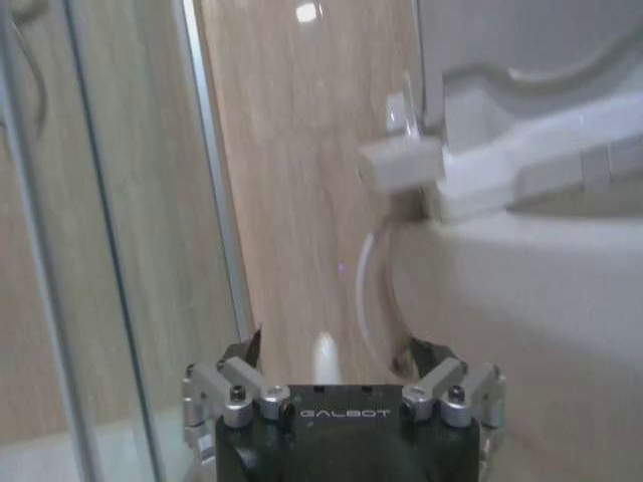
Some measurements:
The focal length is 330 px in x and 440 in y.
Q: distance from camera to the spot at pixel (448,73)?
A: 430 millimetres
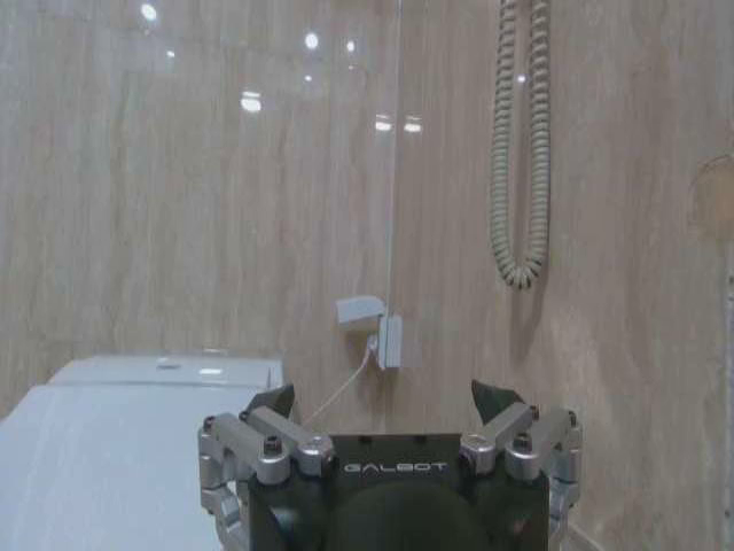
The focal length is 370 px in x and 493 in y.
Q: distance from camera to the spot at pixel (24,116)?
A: 737 millimetres
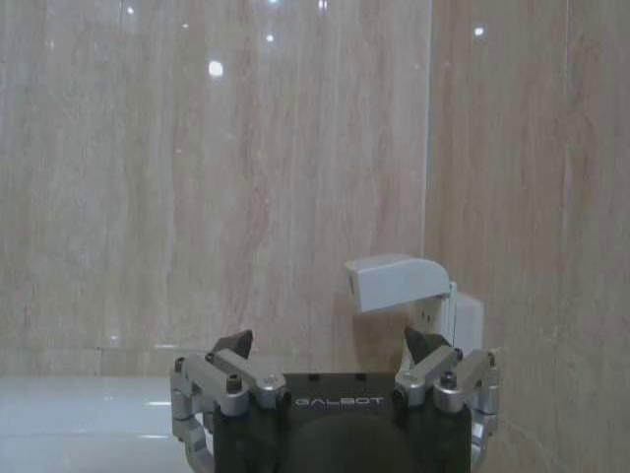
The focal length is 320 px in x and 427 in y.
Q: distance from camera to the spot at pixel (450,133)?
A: 422 millimetres
